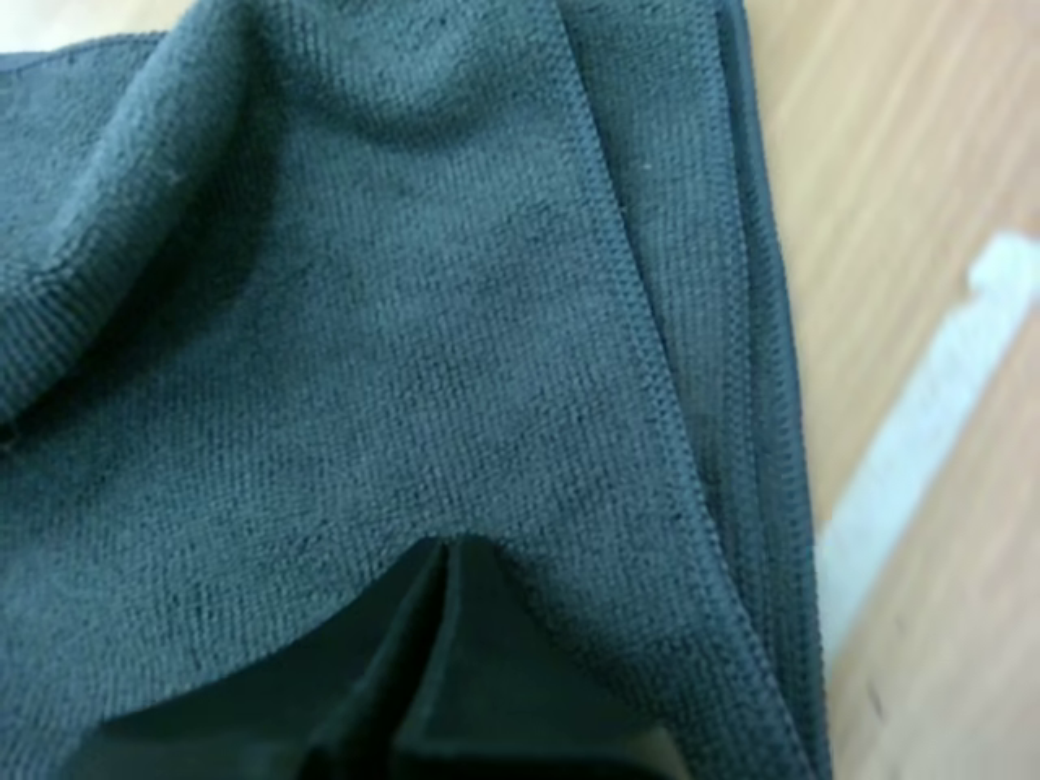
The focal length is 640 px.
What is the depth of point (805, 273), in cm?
12.4
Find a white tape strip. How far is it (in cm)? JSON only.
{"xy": [910, 472], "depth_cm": 11.4}
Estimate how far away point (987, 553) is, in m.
0.11
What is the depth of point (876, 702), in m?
0.11
